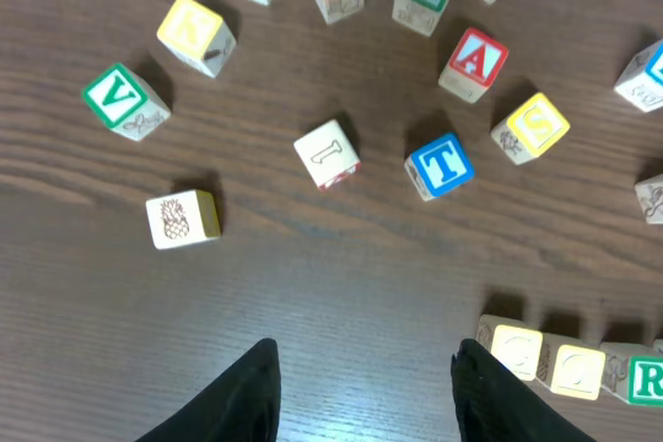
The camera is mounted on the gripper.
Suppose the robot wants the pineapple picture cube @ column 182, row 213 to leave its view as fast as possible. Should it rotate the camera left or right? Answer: right
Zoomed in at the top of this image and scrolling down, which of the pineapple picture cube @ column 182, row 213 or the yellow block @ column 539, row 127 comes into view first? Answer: the yellow block
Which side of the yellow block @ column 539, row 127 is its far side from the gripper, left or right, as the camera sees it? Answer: right
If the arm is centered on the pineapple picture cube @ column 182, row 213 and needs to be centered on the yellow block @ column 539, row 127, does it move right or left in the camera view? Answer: right
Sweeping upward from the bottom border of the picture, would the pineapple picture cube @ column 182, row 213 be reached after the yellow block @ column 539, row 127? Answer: no
